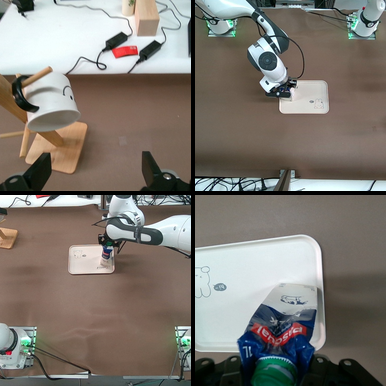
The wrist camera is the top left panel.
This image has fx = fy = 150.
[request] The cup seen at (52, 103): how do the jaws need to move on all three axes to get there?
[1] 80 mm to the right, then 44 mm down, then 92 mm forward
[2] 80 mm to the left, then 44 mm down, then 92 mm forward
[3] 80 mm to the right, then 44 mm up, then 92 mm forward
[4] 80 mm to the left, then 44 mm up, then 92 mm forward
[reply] [4] 80 mm to the left, then 44 mm up, then 92 mm forward
